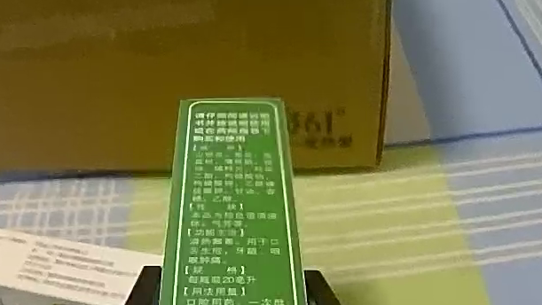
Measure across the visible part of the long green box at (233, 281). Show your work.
Real span ≈ 2.4 cm
Edge pixels: (162, 281), (302, 281)
Span in pixels = 302 − 162 = 140 px
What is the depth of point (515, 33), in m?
0.376
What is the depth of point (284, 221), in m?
0.123
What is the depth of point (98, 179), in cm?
31.5
